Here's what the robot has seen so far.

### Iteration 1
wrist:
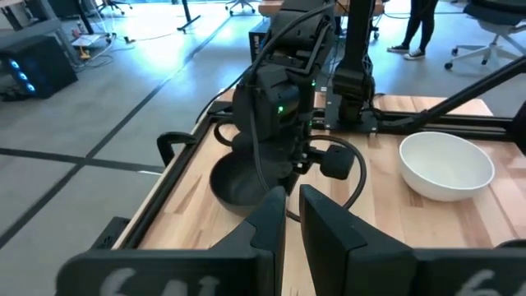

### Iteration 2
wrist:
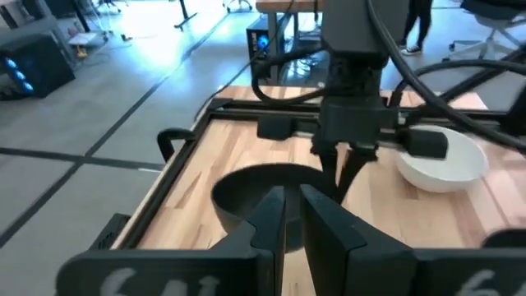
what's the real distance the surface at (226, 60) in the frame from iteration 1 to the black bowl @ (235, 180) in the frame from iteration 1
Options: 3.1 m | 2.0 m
3.1 m
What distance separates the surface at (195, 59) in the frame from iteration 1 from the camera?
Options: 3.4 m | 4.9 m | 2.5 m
3.4 m
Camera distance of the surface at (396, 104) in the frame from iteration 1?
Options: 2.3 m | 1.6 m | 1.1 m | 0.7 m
0.7 m
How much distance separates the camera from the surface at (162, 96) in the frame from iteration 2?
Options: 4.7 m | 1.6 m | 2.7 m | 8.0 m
2.7 m
